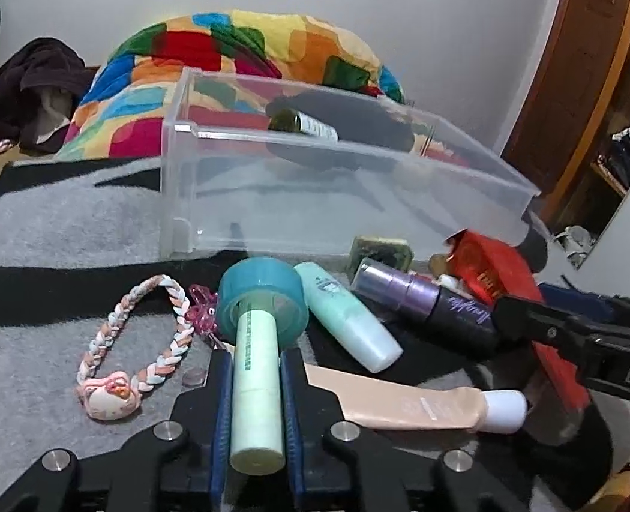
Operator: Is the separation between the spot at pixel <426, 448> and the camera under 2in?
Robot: Nope.
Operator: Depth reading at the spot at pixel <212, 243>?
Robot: 7.9in.
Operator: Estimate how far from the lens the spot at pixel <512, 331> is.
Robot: 6.4in.
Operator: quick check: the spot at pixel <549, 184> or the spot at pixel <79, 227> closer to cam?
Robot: The spot at pixel <79, 227>.
